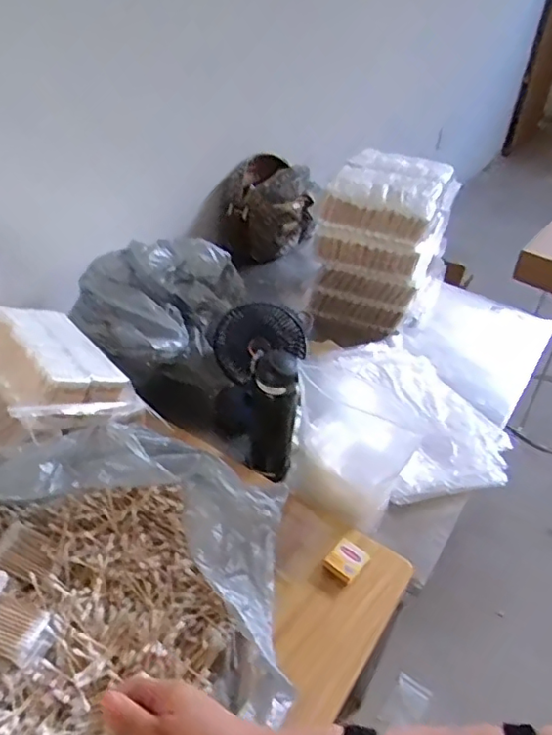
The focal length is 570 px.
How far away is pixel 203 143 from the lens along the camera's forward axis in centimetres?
153.3

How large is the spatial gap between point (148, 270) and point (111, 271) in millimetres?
76

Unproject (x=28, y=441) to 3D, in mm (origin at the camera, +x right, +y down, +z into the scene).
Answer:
(-294, 88, 680)

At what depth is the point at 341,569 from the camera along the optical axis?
2.300 feet

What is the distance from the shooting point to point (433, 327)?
1.396 m

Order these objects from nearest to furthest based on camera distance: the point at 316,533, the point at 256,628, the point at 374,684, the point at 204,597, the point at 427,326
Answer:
the point at 256,628
the point at 204,597
the point at 316,533
the point at 374,684
the point at 427,326

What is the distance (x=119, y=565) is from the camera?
0.649 meters

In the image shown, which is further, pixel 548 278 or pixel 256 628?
pixel 548 278

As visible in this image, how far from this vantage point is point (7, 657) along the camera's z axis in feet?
1.820

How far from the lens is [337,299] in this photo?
4.042 ft

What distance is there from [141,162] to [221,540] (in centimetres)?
131.3

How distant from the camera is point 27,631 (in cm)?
57.2

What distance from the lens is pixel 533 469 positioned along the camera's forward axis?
156.1 cm

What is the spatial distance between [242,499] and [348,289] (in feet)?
2.175

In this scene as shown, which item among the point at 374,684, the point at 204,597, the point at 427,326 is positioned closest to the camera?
the point at 204,597

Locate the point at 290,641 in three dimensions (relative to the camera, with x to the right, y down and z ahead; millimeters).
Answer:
(17, 317, 660)

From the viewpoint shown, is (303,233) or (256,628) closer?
(256,628)

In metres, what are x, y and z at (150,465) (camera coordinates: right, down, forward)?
(-0.141, 0.110, 0.645)

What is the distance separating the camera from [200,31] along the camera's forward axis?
1244 millimetres

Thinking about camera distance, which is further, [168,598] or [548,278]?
[548,278]

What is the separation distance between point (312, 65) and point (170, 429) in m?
0.829

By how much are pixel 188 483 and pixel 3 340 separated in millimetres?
326

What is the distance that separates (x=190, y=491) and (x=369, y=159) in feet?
2.742
